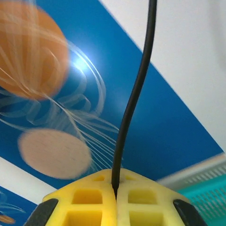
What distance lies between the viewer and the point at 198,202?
0.423 metres

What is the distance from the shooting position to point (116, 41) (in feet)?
0.895

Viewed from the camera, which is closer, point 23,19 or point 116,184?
point 116,184

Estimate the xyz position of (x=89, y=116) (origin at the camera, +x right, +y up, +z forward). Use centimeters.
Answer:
(-4.6, -0.7, 35.9)

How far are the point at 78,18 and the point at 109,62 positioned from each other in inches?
3.02

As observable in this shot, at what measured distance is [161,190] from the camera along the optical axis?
7.1 cm

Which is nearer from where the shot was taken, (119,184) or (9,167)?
(119,184)

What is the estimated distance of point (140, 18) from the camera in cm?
25.2

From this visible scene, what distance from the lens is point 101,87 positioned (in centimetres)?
31.9

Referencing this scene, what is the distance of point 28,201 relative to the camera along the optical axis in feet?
1.886

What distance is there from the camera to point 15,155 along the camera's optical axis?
0.446m

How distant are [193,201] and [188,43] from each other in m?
0.352

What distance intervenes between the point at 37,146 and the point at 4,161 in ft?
0.392

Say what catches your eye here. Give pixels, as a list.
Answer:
- black cable (129, 113)

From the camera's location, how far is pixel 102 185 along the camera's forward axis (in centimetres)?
7.6

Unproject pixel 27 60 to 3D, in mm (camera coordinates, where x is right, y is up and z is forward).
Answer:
(-140, 86, 299)

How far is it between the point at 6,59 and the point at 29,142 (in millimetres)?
193

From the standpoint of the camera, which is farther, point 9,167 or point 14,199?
point 14,199
